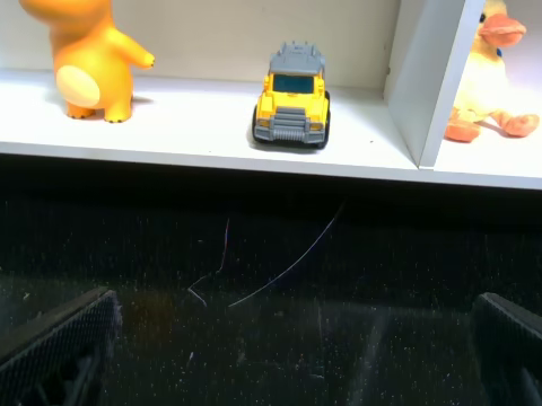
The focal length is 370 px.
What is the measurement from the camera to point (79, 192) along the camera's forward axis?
16.06 inches

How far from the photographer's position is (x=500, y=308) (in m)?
0.087

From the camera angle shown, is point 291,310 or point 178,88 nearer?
point 291,310

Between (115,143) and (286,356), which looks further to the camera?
(115,143)

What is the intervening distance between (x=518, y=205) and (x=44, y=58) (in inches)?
23.70

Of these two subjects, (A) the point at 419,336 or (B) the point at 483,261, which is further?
(B) the point at 483,261

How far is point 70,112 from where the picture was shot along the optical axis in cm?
34.7

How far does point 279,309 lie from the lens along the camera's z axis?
28.7 centimetres

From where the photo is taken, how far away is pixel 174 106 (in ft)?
1.245

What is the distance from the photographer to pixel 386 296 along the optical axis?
30.2cm

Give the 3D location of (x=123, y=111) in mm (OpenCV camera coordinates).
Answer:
(-138, -87, 344)

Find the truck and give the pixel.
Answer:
(294,99)

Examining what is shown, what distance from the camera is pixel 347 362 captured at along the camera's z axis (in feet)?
0.821

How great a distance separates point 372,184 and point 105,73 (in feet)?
1.022

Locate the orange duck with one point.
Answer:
[89,56]

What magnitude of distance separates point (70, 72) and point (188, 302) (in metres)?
0.220

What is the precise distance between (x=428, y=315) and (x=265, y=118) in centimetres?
20.1

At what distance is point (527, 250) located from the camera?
1.174 ft

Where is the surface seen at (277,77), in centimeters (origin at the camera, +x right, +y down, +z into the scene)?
(0.5, -9.8, 28.4)
